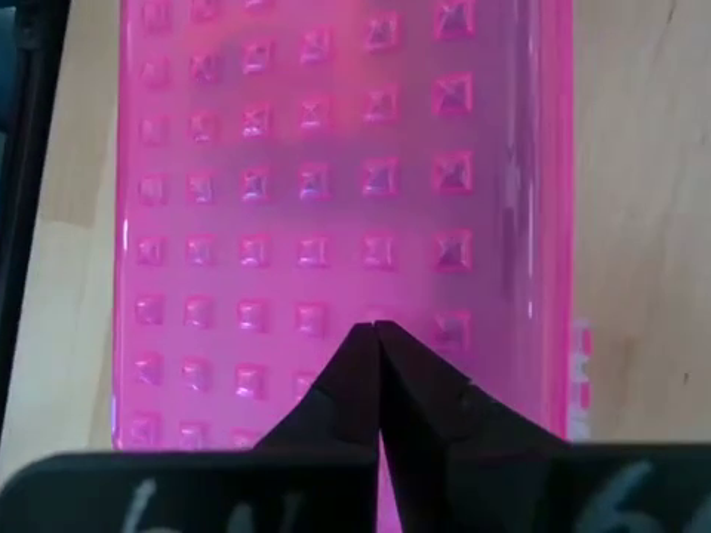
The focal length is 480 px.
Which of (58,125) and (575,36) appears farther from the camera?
(58,125)

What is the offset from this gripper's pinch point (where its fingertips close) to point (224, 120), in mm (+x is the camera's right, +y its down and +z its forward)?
(-45, -62, 32)

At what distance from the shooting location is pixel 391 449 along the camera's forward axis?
0.296 ft

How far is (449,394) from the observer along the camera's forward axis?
0.072m

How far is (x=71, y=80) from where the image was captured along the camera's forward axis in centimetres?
22.0

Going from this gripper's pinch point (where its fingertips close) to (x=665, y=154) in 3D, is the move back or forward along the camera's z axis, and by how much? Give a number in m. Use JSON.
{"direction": "forward", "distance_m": 0.027}

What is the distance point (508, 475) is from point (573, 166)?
118 mm

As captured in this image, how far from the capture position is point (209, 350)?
143 mm

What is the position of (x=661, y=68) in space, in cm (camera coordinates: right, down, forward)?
(8.5, -5.5, 13.7)

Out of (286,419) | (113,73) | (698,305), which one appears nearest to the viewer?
(286,419)

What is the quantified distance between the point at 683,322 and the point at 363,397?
110mm

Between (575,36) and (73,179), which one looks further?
(73,179)

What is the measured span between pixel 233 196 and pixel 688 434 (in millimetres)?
144

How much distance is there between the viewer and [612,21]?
141 mm

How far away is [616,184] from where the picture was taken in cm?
14.0

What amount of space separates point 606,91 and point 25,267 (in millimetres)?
264

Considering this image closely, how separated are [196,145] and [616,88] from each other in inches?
4.90

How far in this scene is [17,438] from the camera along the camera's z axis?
9.30 inches

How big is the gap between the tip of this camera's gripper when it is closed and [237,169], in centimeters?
6.9

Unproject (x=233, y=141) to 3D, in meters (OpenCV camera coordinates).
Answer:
(-0.036, -0.037, 0.141)

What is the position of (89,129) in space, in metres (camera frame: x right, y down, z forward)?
(-0.124, -0.064, 0.216)

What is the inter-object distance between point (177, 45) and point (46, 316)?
158mm

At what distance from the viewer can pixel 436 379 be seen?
0.077 m

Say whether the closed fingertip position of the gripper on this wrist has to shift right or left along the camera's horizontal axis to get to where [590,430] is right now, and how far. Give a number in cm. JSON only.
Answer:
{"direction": "right", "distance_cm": 6.3}

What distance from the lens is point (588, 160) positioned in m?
0.142

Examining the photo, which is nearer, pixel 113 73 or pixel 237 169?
pixel 237 169

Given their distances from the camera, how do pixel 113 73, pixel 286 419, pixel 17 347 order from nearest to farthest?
pixel 286 419, pixel 113 73, pixel 17 347
